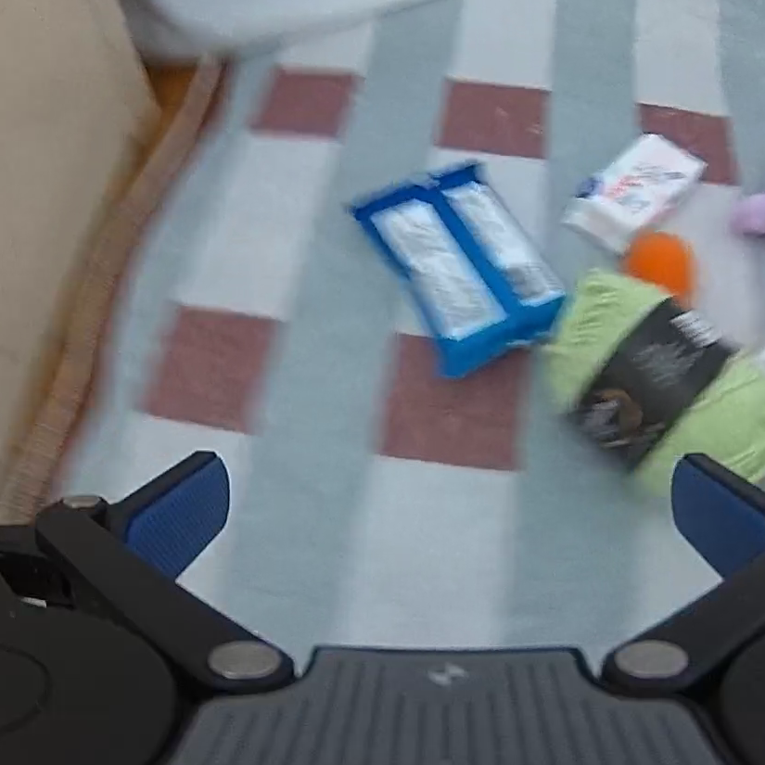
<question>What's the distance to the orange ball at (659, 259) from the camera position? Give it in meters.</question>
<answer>Roughly 0.356 m.</answer>
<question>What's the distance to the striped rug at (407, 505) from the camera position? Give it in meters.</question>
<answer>Roughly 0.322 m.</answer>
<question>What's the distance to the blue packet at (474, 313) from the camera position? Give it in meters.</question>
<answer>Roughly 0.348 m.</answer>
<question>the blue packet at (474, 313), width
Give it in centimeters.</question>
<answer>7.1 cm, roughly.</answer>
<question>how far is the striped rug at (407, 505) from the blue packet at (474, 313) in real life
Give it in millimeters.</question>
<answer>101 mm</answer>
